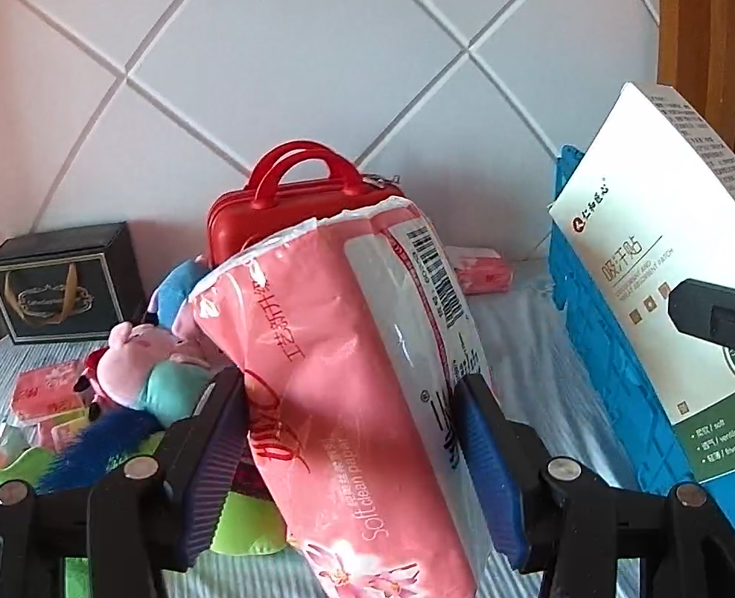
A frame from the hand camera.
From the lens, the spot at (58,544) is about 6cm away.
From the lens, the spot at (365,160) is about 76cm away.
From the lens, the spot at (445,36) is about 66cm away.
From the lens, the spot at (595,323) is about 53cm away.
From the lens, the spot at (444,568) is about 11cm away.
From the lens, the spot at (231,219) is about 59cm away.
